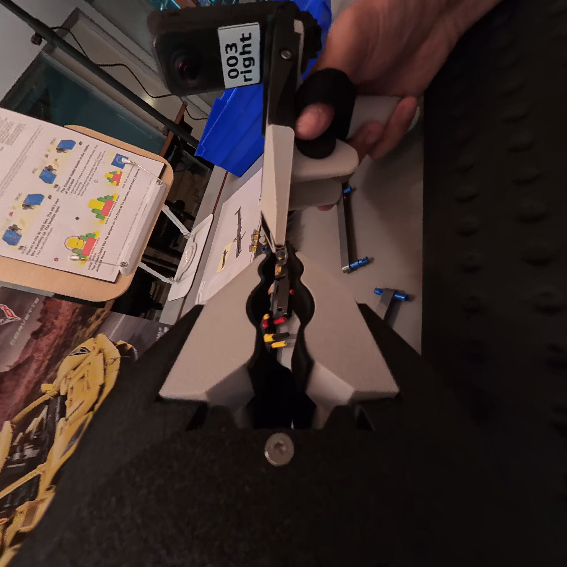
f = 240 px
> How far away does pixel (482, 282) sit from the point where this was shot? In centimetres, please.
Maybe 11.5 centimetres.
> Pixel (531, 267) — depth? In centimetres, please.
Looks like 10.3 centimetres.
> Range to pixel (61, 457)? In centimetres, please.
Roughly 32.0 centimetres.
